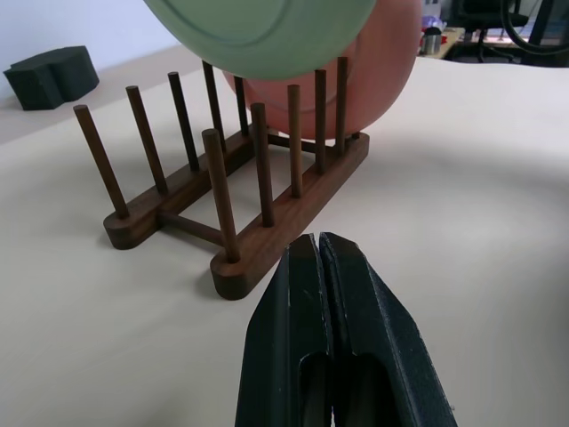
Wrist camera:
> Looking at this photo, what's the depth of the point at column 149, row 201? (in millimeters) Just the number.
258
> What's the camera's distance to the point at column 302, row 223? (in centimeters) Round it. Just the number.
24
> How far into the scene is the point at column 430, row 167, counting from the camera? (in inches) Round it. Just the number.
12
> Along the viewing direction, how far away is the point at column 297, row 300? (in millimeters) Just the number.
68
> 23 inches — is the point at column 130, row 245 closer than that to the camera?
yes
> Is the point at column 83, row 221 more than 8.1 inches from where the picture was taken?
yes
